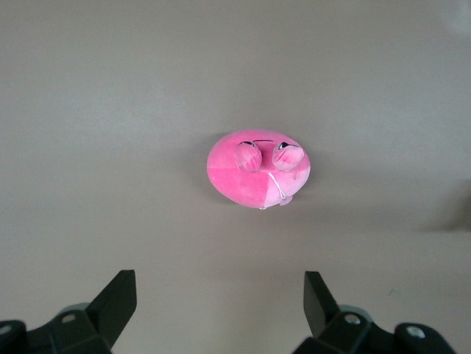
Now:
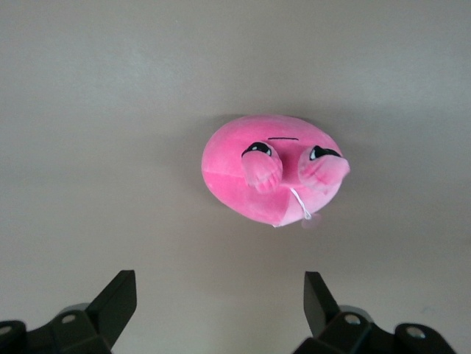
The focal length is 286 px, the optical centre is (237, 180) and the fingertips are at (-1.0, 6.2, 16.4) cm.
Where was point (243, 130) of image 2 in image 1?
[236, 136]
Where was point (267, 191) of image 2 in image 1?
[251, 168]
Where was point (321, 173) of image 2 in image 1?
[285, 156]
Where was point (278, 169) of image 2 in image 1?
[258, 154]
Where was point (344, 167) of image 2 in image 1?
[299, 151]
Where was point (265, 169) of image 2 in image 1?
[249, 153]
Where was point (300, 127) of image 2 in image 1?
[275, 134]
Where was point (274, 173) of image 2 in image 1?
[255, 156]
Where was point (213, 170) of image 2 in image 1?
[215, 166]
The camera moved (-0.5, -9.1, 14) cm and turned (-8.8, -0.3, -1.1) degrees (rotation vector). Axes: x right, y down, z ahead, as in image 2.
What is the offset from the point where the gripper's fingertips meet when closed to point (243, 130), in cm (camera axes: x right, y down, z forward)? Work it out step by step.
Same point in image 1: (236, 136)
Lens distortion: small
With the camera's turn undone = (236, 136) rotated by (8.8, 0.3, 1.1) degrees = (239, 90)
Disparity in y = 90 − 130 = -40 px
Pixels from centre = 90 − 180 = -90 px
Depth = (focal length × move down − pixels from centre × move ahead) ÷ disparity = (286 × (-9.1) − (-90) × 14) ÷ (-40) = (-2602.6 − (-1260)) ÷ (-40) = -1342.6 ÷ (-40) = 33.6 cm
Right of the camera = (x − centre x) × depth ÷ focal length = (243 − 237) × 33.6 ÷ 286 = 0.7 cm
Down from the camera = (y − centre y) × depth ÷ focal length = (130 − 180) × 33.6 ÷ 286 = -5.9 cm
Offset = (right, down, depth) − fingertips = (0.7, -5.9, 33.6) − (-1.0, 6.2, 16.4) = (1.7, -12.1, 17.2) cm
Between the fingers? no
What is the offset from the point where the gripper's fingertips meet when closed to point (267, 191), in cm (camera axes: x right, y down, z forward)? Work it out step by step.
Same point in image 1: (251, 168)
Lens distortion: small
With the camera's turn undone = (251, 168) rotated by (8.8, 0.3, 1.1) degrees = (253, 124)
Disparity in y = 124 − 191 = -67 px
Pixels from centre = 124 − 180 = -56 px
Depth = (focal length × move down − pixels from centre × move ahead) ÷ disparity = (286 × (-9.1) − (-56) × 14) ÷ (-67) = (-2602.6 − (-784)) ÷ (-67) = -1818.6 ÷ (-67) = 27.1 cm
Right of the camera = (x − centre x) × depth ÷ focal length = (267 − 237) × 27.1 ÷ 286 = 2.8 cm
Down from the camera = (y − centre y) × depth ÷ focal length = (191 − 180) × 27.1 ÷ 286 = 1.0 cm
Offset = (right, down, depth) − fingertips = (2.8, 1.0, 27.1) − (-1.0, 6.2, 16.4) = (3.8, -5.2, 10.7) cm
Between the fingers? no
